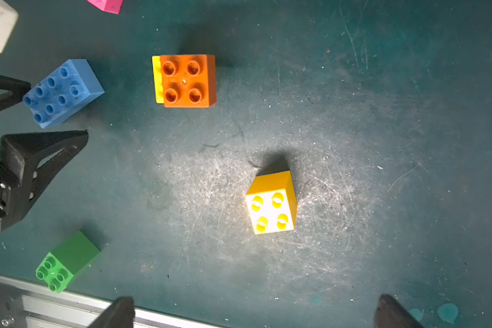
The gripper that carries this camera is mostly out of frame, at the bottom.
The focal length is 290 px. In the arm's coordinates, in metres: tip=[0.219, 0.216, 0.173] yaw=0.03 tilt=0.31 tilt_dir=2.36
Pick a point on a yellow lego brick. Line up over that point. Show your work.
Yellow lego brick: pixel (270, 196)
Spot straight below the gripper: (289, 165)
Error right in the image ≈ -0.010 m
Error up in the image ≈ -0.012 m
Image right, in the arm's axes = (cos(yaw), sin(yaw)) = (cos(0.03), sin(0.03)) = (1.000, 0.030)
Image up, in the arm's axes = (-sin(yaw), cos(yaw)) = (-0.030, 1.000)
Move = error right × image right + error up × image up = -0.010 × (1.000, 0.030) + (-0.012) × (-0.030, 1.000) = (-0.010, -0.012) m
Goal = tip + move = (0.219, 0.216) + (-0.010, -0.012) = (0.209, 0.204) m
Distance to move = √((-0.010)² + (-0.012)²) = 0.016 m
Lined up already (within 0.02 m)? 0.016 < 0.02, so yes
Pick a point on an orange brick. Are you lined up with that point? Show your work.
Orange brick: pixel (189, 71)
Spot straight below the gripper: (289, 165)
Error right in the image ≈ -0.062 m
Error up in the image ≈ 0.072 m
Image right, in the arm's axes = (cos(yaw), sin(yaw)) = (cos(0.03), sin(0.03)) = (1.000, 0.030)
Image up, in the arm's axes = (-sin(yaw), cos(yaw)) = (-0.030, 1.000)
Move = error right × image right + error up × image up = -0.062 × (1.000, 0.030) + 0.072 × (-0.030, 1.000) = (-0.064, 0.070) m
Goal = tip + move = (0.219, 0.216) + (-0.064, 0.070) = (0.155, 0.286) m
Distance to move = √((-0.064)² + 0.070²) = 0.095 m
Lined up (within 0.02 m)? 0.095 ≥ 0.02, so no
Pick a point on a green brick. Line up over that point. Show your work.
Green brick: pixel (67, 259)
Spot straight below the gripper: (289, 165)
Error right in the image ≈ -0.213 m
Error up in the image ≈ -0.098 m
Image right, in the arm's axes = (cos(yaw), sin(yaw)) = (cos(0.03), sin(0.03)) = (1.000, 0.030)
Image up, in the arm's axes = (-sin(yaw), cos(yaw)) = (-0.030, 1.000)
Move = error right × image right + error up × image up = -0.213 × (1.000, 0.030) + (-0.098) × (-0.030, 1.000) = (-0.210, -0.104) m
Goal = tip + move = (0.219, 0.216) + (-0.210, -0.104) = (0.009, 0.112) m
Distance to move = √((-0.210)² + (-0.104)²) = 0.234 m
Lined up already (within 0.02 m)? 0.234 ≥ 0.02, so no
